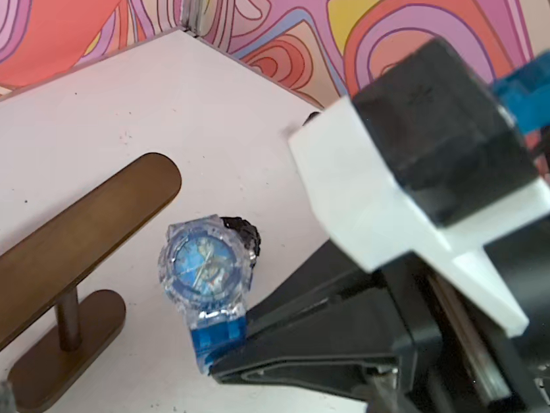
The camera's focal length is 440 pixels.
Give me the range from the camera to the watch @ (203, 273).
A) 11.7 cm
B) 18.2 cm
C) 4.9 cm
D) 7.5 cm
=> B)
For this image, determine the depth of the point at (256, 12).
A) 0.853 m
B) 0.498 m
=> A)
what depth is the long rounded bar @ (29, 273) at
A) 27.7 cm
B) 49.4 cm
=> A)
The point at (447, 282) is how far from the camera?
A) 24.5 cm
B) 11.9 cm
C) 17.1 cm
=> C)
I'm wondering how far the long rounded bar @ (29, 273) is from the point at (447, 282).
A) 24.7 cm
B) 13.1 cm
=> A)
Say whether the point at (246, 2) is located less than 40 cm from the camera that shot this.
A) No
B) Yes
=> A)
